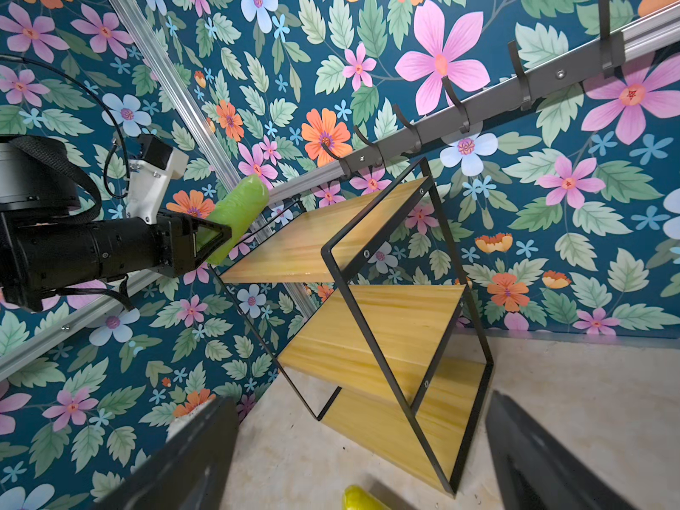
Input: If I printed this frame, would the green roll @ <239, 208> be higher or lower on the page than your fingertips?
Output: higher
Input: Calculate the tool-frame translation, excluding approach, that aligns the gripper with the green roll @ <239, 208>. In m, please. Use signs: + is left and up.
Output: (0.143, -0.027)
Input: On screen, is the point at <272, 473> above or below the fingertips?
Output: below
